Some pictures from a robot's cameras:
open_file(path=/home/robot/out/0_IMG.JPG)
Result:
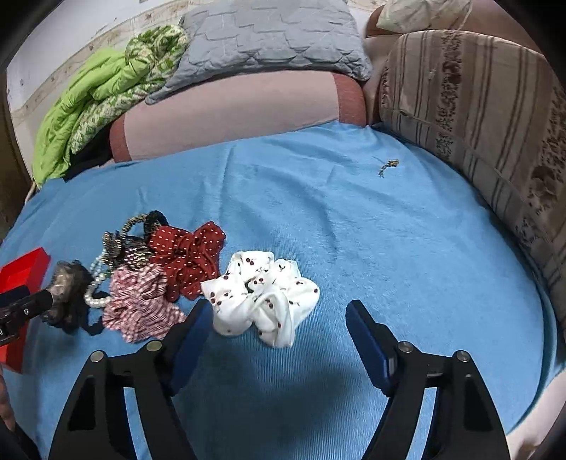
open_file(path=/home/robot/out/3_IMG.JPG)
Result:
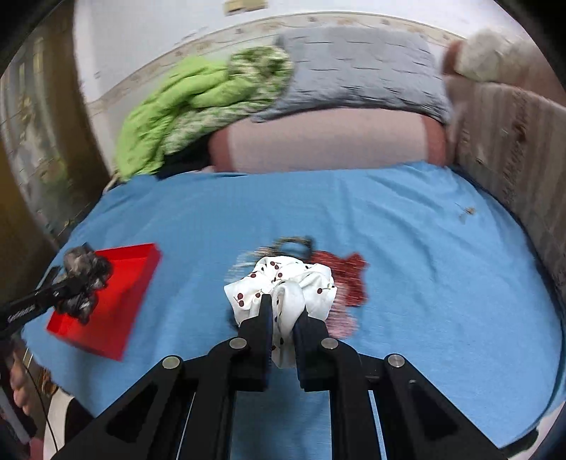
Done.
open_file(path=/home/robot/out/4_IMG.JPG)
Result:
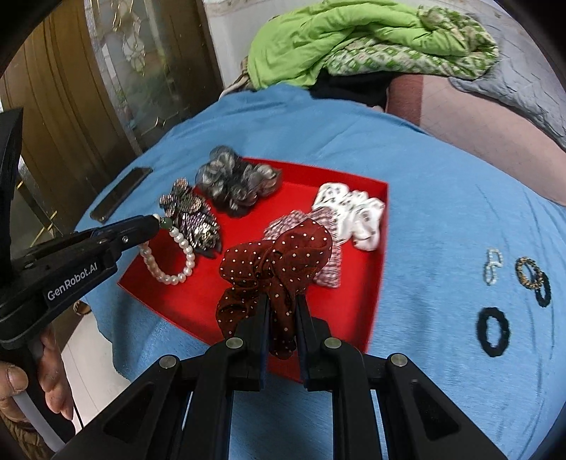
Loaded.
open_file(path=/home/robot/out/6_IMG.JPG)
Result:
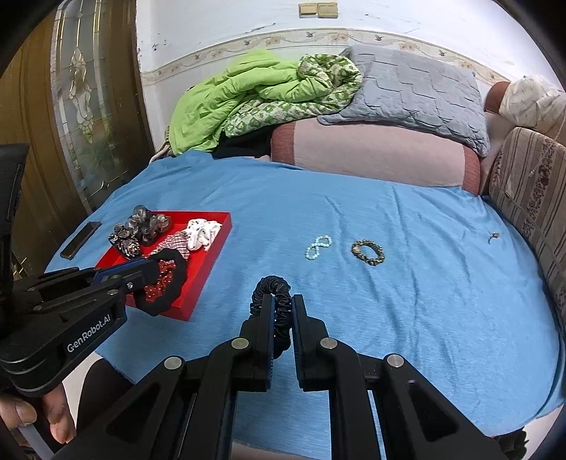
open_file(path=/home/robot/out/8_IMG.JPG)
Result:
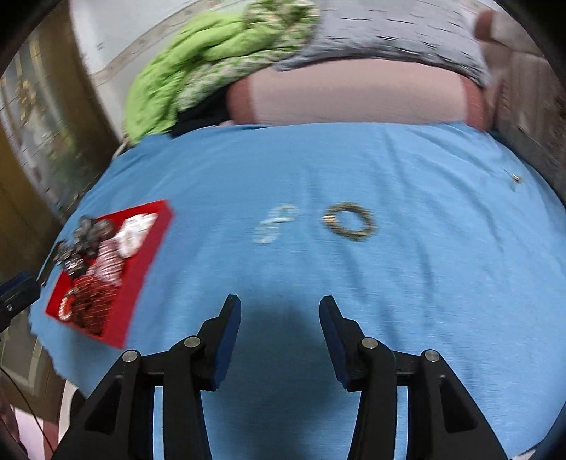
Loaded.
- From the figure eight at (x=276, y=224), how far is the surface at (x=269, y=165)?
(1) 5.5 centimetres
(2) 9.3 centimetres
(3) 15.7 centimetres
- 3
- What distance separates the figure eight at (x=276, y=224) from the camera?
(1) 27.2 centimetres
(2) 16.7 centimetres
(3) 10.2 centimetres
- 1
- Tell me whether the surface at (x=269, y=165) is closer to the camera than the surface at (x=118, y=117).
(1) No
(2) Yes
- 2
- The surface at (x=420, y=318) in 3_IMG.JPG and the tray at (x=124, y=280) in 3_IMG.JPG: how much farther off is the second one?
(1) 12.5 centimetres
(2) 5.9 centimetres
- 1
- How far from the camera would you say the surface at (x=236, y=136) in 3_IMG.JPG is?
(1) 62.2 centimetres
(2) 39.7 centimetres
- 1
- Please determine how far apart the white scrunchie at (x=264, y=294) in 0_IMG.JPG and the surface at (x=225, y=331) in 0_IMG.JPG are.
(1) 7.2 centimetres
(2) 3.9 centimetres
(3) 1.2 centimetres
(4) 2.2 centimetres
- 2
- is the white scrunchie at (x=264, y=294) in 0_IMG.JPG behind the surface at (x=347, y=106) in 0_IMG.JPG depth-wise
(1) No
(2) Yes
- 1
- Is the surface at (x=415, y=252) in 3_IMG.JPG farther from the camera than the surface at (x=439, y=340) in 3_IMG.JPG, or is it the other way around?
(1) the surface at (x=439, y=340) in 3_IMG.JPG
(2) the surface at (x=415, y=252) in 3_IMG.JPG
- 2
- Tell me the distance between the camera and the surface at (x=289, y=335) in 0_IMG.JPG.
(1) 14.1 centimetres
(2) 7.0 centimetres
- 1
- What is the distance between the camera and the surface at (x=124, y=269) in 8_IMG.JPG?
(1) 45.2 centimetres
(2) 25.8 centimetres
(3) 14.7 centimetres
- 2
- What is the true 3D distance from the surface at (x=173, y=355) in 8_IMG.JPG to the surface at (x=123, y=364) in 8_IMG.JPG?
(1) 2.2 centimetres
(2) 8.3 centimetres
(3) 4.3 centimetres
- 1
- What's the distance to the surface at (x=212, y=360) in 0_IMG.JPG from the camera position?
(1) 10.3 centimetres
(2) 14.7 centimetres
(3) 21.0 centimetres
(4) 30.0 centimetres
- 2
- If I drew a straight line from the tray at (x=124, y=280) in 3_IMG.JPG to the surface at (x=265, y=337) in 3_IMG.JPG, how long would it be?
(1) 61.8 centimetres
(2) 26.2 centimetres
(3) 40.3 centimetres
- 3
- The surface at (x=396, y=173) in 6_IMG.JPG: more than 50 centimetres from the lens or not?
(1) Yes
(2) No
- 1
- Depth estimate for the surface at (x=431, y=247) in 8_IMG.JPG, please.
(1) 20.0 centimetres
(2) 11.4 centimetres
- 1
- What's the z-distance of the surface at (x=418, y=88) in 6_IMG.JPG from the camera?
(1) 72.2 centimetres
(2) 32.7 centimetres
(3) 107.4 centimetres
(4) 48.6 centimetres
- 4
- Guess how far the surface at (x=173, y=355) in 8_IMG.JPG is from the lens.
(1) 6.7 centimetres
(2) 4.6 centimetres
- 1
